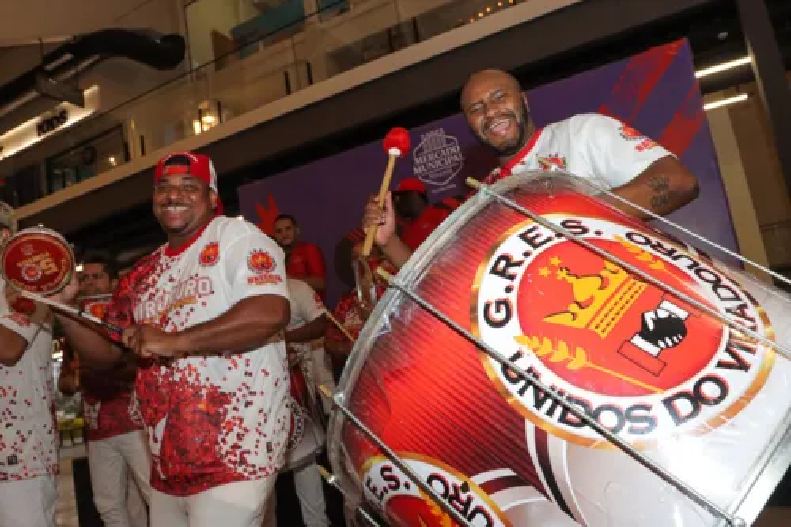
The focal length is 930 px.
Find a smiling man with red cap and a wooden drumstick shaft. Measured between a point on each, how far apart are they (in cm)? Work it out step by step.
Smiling man with red cap: pixel (203, 352), depth: about 246.1 cm
Wooden drumstick shaft: pixel (382, 200), depth: about 232.2 cm
Offset in the image plane: about 61.5 cm
Depth offset = 246.1 - 232.2 = 13.9 cm
Distance = sqrt(offset in the image plane^2 + depth offset^2) = sqrt(61.5^2 + 13.9^2) = 63.1 cm
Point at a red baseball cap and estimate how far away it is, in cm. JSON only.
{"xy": [190, 168], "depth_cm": 280.7}
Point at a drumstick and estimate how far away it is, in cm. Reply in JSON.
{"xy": [394, 152], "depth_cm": 246.4}
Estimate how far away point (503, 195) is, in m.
2.058
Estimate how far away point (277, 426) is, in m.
2.589
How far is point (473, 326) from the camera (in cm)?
191.7
